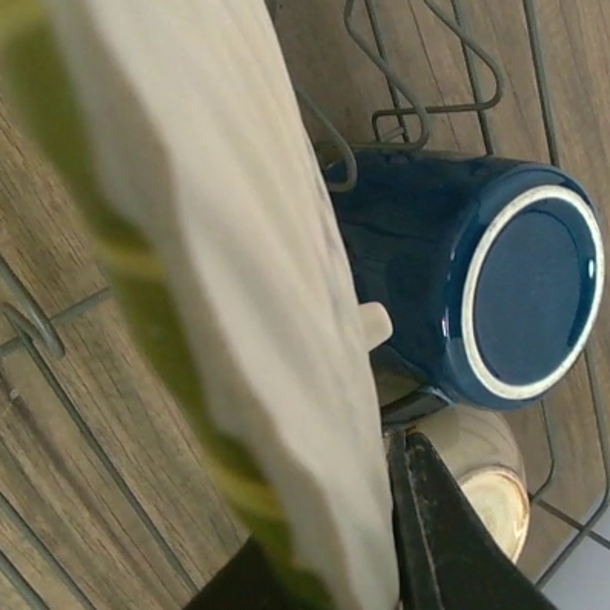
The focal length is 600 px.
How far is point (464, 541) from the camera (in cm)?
6.0
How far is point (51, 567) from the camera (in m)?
0.216
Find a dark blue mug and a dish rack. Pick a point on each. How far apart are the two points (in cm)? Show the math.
Dark blue mug: at (480, 254), depth: about 17.2 cm
Dish rack: at (401, 126), depth: about 28.1 cm
Difference across the image: about 6.1 cm
Depth difference = 28.1 - 17.2 = 10.9 cm
Total distance = sqrt(difference across the image^2 + depth difference^2) = sqrt(6.1^2 + 10.9^2) = 12.5 cm
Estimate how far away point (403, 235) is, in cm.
18.4
